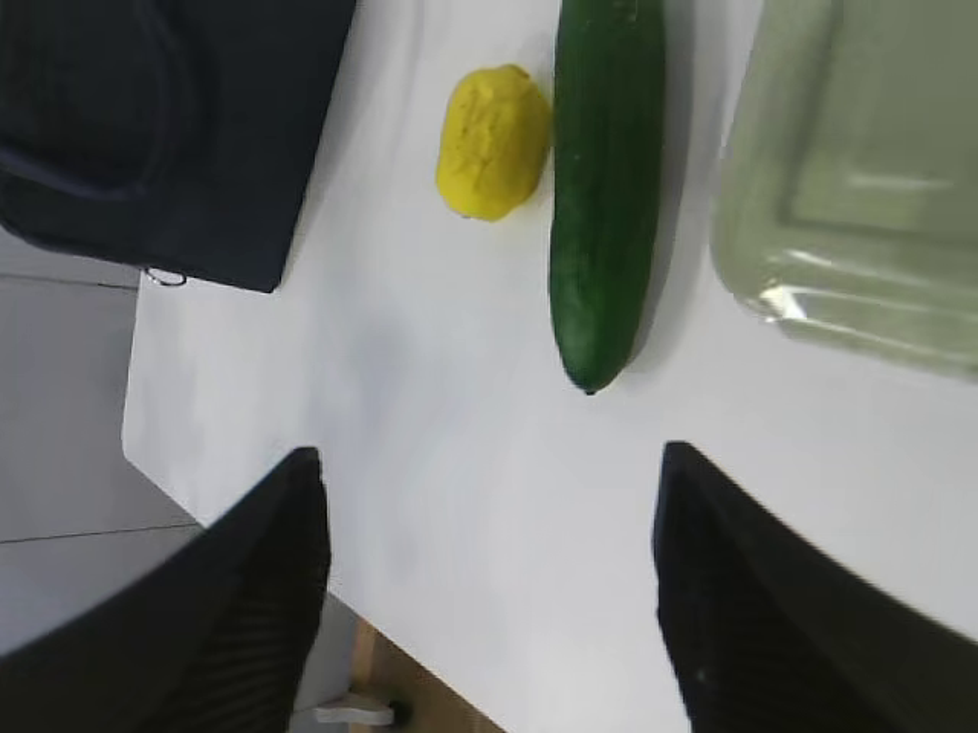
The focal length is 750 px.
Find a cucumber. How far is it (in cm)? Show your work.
Pixel: (608, 90)
Edge pixels: (556, 194), (658, 197)
Apparent size = √((658 − 556)² + (197 − 194)²) = 102 px
Actual size ≈ 3.9 cm
Distance from the camera = focal length × actual size / apparent size = 750 × 3.9 / 102 = 28.7 cm
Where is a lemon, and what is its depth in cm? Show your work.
Pixel: (497, 121)
Edge pixels: (479, 217), (511, 65)
Apparent size = √((511 − 479)² + (217 − 65)²) = 155 px
Actual size ≈ 6.9 cm
Distance from the camera = focal length × actual size / apparent size = 750 × 6.9 / 155 = 33.4 cm
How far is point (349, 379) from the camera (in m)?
0.467
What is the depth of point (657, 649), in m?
0.282
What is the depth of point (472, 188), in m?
0.338
